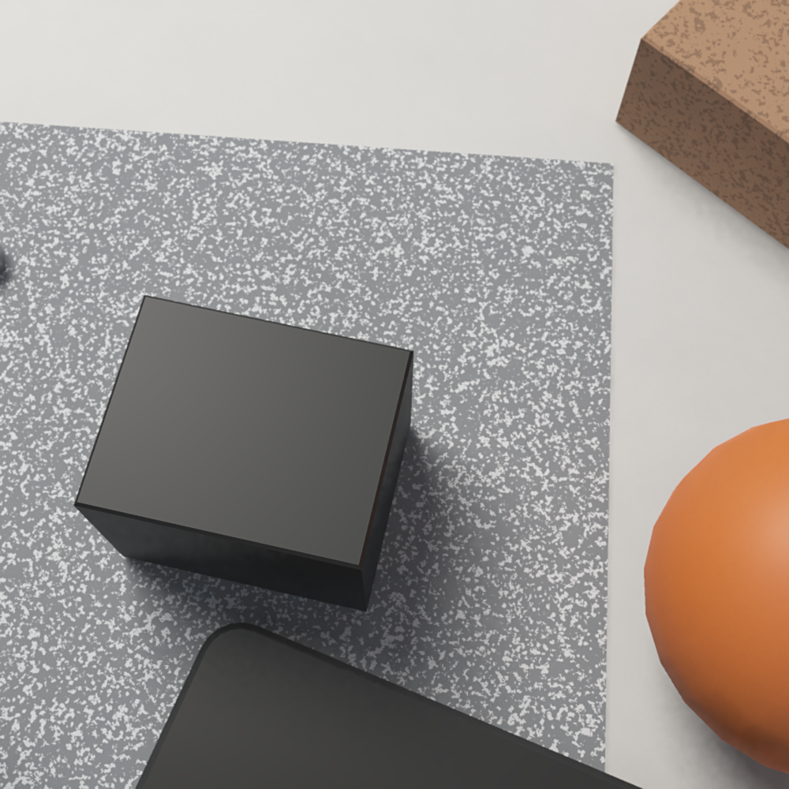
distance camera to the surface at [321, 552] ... 254 mm
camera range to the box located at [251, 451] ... 262 mm
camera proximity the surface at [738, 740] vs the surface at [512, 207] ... the surface at [738, 740]
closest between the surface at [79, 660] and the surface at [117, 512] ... the surface at [117, 512]
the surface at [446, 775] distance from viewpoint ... 279 mm
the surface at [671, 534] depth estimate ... 258 mm
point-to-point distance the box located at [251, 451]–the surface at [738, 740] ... 124 mm
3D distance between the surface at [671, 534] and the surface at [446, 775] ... 81 mm
